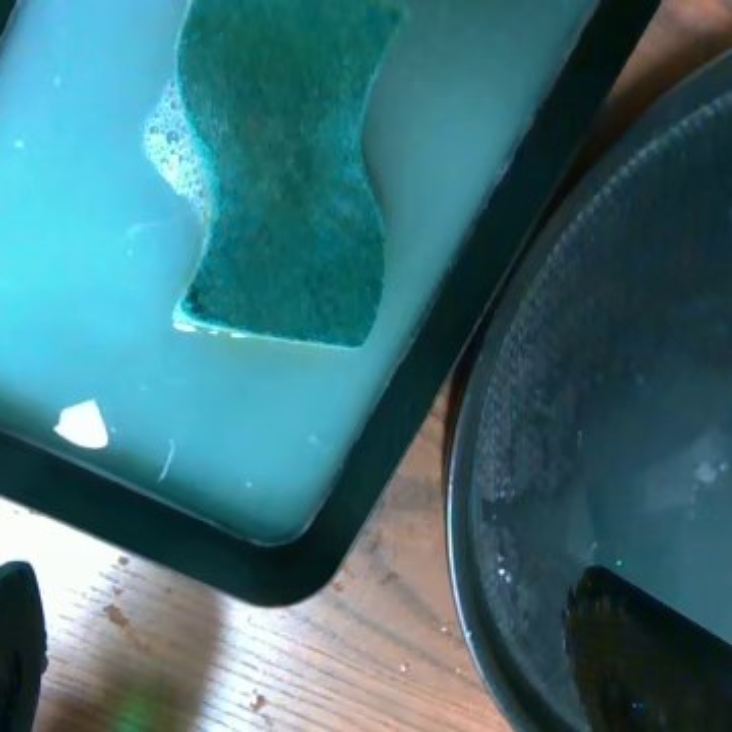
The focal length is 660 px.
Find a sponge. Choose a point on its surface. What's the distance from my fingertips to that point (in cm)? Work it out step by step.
Where the fingertips would meet: at (299, 600), depth ≈ 9.5 cm
Sponge: at (283, 184), depth ≈ 22.2 cm
Ahead = object depth - fingertip depth = 22.2 - 9.5 = 12.7 cm
Right of the fingertips ≈ -0.7 cm
Down from the fingertips ≈ -9.5 cm
Distance = √(ahead² + right² + down²) = √(12.7² + (-0.7)² + (-9.5)²) = 15.9 cm
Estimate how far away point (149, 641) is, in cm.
27.2
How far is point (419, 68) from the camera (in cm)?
23.0
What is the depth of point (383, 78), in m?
0.229
